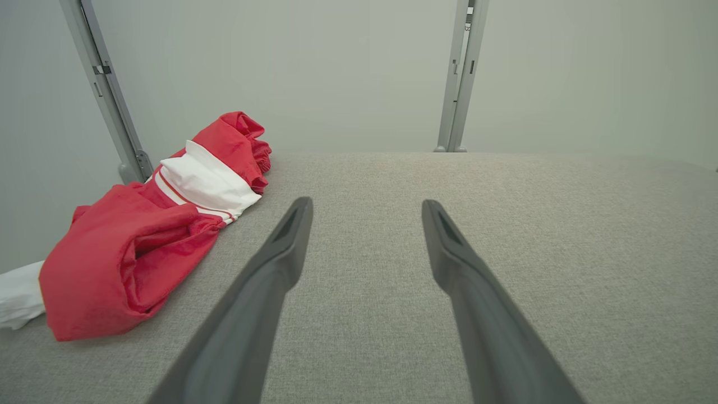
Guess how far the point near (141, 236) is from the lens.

I'd say 8.6 inches.

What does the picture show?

Two dark gripper fingers reach over a grey textured surface, with a crumpled red and white cloth item on the left and pale panels behind.

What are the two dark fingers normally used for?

Gripping and picking up objects

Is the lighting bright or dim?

Bright and even

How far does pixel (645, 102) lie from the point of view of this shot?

It's 32.1 inches away.

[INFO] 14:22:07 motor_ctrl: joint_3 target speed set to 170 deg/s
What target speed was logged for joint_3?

The logged target speed for joint_3 was 170 deg/s.

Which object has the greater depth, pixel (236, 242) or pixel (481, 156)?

The more distant is pixel (481, 156).

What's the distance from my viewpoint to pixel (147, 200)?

Somewhere near 12.5 inches.

